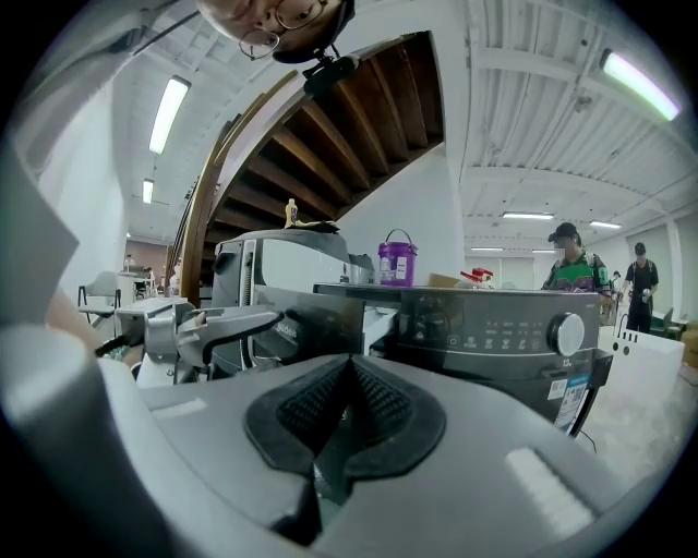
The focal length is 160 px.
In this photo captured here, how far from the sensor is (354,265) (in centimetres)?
127.0

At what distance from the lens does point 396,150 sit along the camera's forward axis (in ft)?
4.860

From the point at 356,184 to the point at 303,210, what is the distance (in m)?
0.652

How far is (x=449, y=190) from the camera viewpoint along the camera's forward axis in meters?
1.507

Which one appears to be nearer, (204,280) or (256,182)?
(256,182)

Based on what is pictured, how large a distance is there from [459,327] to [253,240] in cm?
74.3

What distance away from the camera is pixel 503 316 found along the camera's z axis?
18.4 centimetres

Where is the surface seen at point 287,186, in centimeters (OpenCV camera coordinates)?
(-56.3, -75.2, 127.2)

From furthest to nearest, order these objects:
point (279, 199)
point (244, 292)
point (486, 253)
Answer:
point (486, 253) > point (279, 199) > point (244, 292)

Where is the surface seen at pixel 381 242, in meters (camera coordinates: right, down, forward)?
(0.315, -0.343, 1.769)

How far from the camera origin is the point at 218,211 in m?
1.080

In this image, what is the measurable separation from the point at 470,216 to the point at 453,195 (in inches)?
102.95

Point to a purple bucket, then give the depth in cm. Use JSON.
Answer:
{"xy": [398, 263], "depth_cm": 62.0}

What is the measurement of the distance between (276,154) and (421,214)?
4.791 feet

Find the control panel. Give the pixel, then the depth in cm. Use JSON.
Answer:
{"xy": [490, 327], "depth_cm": 19.1}

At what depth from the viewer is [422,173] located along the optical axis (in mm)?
1596

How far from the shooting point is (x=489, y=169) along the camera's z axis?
1.773m

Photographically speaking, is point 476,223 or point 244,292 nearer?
point 244,292

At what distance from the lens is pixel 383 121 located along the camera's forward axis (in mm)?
1118
